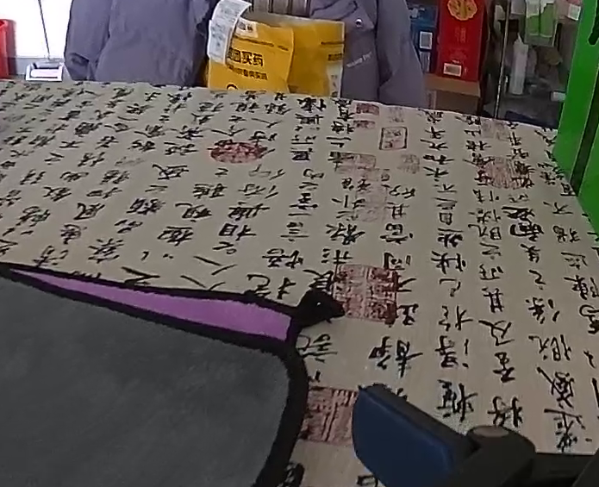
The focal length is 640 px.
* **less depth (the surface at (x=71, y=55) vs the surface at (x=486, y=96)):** The surface at (x=71, y=55).
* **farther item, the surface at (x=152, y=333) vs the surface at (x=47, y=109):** The surface at (x=47, y=109).
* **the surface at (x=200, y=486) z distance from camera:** 23.4 cm.
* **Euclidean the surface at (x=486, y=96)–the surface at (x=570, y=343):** 180.8 cm.
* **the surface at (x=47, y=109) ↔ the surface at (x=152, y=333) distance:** 37.7 cm.
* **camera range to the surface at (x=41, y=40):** 285.9 cm.
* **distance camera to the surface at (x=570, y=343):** 34.2 cm.
